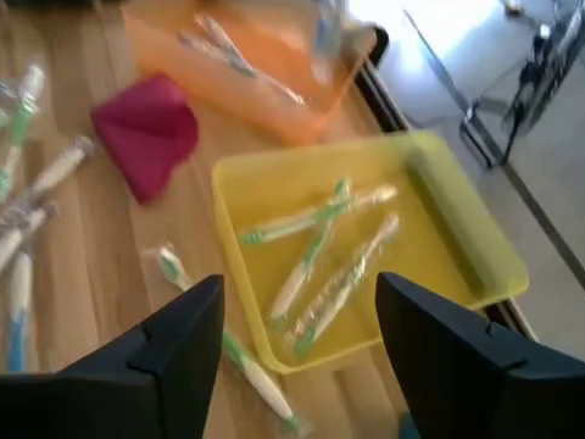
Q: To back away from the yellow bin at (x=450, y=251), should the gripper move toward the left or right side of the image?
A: left
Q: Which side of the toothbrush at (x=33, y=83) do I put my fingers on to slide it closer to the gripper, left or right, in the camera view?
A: left
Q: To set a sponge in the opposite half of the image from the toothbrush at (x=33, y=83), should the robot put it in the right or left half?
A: right
